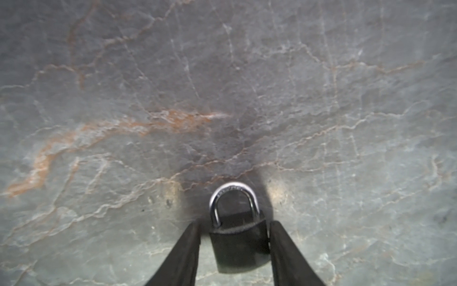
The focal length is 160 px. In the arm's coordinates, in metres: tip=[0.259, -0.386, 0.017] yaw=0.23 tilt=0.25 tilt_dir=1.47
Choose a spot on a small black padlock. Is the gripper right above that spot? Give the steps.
Small black padlock: pixel (238, 245)
Spot straight below the gripper: (230, 233)
Error right in the image: about 0.004 m
Error up in the image: about 0.001 m
Image right, in the arm's axes = (cos(yaw), sin(yaw)) = (cos(0.23), sin(0.23)) = (0.974, 0.228)
Image up, in the arm's axes = (-sin(yaw), cos(yaw)) = (-0.228, 0.974)
Move = error right * image right + error up * image up = 0.004 * (0.974, 0.228) + 0.001 * (-0.228, 0.974) = (0.004, 0.002) m
Target = tip + move = (0.259, -0.386) + (0.004, 0.002) = (0.263, -0.384) m
Length of the move = sqrt(0.004^2 + 0.002^2) = 0.004 m
Lined up (within 0.02 m)? 0.004 < 0.02, so yes
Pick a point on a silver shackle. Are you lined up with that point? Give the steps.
Silver shackle: pixel (232, 198)
Spot straight below the gripper: (230, 233)
Error right in the image: about 0.002 m
Error up in the image: about 0.019 m
Image right, in the arm's axes = (cos(yaw), sin(yaw)) = (cos(0.23), sin(0.23)) = (0.974, 0.228)
Image up, in the arm's axes = (-sin(yaw), cos(yaw)) = (-0.228, 0.974)
Move = error right * image right + error up * image up = 0.002 * (0.974, 0.228) + 0.019 * (-0.228, 0.974) = (-0.002, 0.019) m
Target = tip + move = (0.259, -0.386) + (-0.002, 0.019) = (0.257, -0.367) m
Length of the move = sqrt((-0.002)^2 + 0.019^2) = 0.019 m
Lined up (within 0.02 m)? 0.019 < 0.02, so yes
